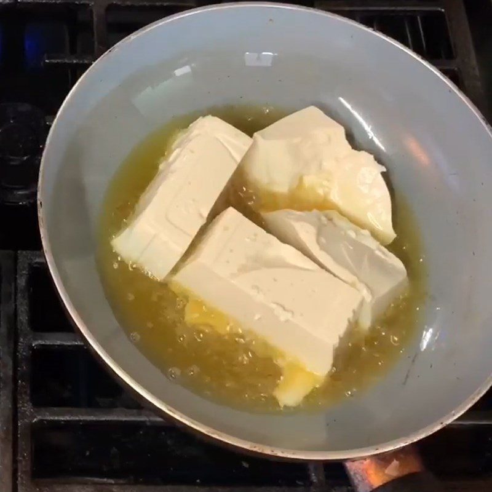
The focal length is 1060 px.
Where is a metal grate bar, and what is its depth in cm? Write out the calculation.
Pixel: (98, 416)
Opposite edges: (32, 414), (178, 425)
Span in pixels = sqrt((178 - 32)^2 + (425 - 414)^2) = 146 px
Physical span: about 9.0 cm
Depth = focal length * physical span / span in pixels = 1060 * 9.0 / 146 = 65.3 cm
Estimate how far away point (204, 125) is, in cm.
74.1
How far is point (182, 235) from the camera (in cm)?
70.5
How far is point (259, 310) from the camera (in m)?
0.694
